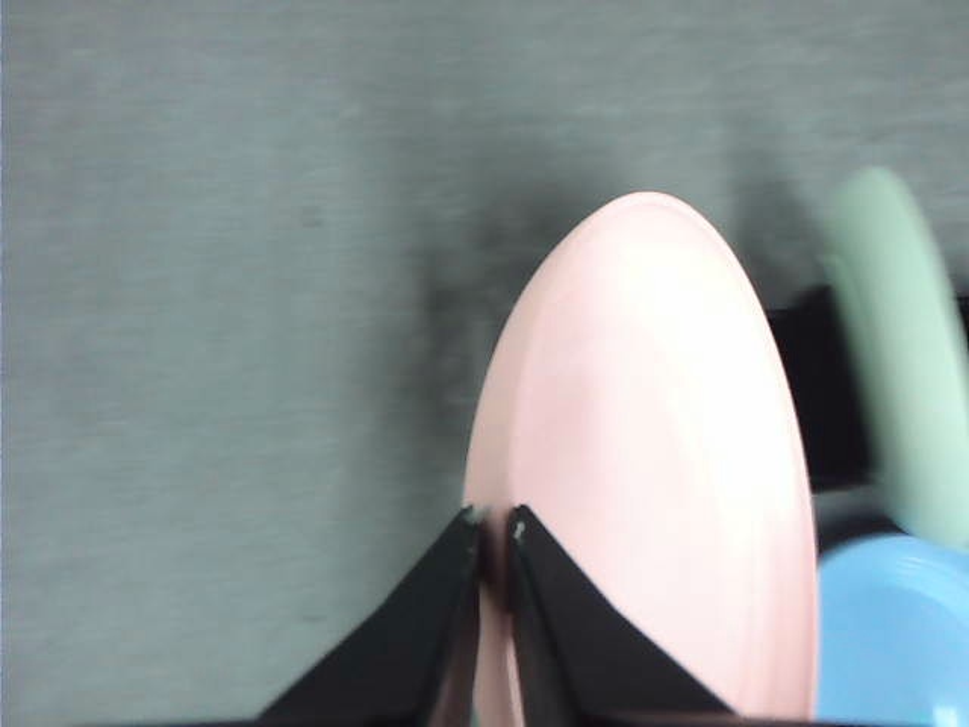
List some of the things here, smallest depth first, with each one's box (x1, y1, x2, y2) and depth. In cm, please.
light green plate: [825, 170, 969, 550]; 27.9 cm
blue bowl: [818, 535, 969, 727]; 42.1 cm

